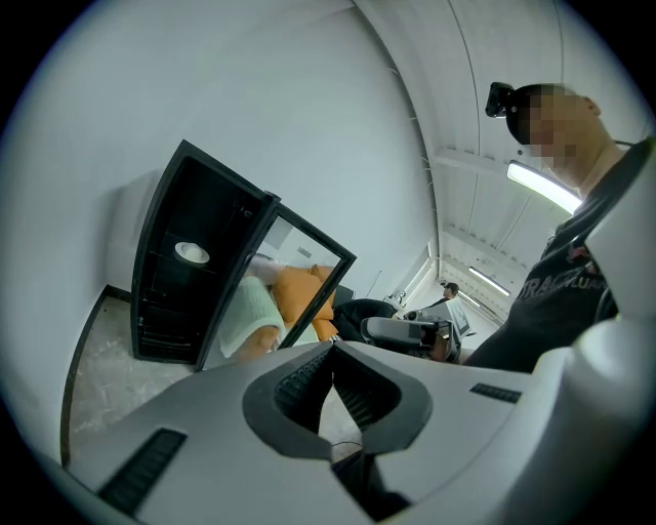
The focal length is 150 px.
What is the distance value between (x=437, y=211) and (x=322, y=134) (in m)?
2.836

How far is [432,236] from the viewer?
3.340 metres

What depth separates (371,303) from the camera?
1.310 meters

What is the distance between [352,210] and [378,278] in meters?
1.428

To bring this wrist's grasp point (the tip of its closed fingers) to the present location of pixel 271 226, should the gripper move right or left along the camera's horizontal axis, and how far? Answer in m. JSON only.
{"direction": "left", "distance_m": 0.220}

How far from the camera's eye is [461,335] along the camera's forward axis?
0.606 feet

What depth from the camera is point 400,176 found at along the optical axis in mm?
1710

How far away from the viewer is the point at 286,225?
1.830 ft

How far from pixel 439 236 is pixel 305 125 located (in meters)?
3.899

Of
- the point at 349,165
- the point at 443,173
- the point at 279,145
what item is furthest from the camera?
the point at 443,173

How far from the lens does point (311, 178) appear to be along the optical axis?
111.4 centimetres

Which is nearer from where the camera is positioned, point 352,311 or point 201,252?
point 201,252

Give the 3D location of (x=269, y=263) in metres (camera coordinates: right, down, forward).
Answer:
(-0.236, -0.005, 0.584)

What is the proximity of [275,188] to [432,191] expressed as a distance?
2744 millimetres

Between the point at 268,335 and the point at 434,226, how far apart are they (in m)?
3.881

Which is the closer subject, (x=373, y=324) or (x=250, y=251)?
(x=373, y=324)

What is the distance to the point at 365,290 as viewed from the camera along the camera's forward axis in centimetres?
245.6

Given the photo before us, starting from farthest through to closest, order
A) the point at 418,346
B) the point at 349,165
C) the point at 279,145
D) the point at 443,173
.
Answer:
the point at 443,173
the point at 349,165
the point at 279,145
the point at 418,346

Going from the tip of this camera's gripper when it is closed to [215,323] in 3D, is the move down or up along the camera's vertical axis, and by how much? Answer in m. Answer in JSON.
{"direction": "down", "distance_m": 0.203}

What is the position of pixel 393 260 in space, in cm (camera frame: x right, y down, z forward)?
(110.3, -5.9, 256.7)

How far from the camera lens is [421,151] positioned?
67.48 inches

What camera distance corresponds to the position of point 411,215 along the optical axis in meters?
2.283

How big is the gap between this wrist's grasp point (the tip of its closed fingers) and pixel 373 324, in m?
0.090

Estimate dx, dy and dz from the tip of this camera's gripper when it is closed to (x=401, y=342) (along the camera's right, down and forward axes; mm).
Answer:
(83, 46, 64)

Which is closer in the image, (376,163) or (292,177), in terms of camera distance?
(292,177)

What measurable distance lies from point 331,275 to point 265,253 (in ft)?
0.893

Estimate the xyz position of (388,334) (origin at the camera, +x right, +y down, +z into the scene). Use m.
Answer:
(0.075, 0.088, 0.177)
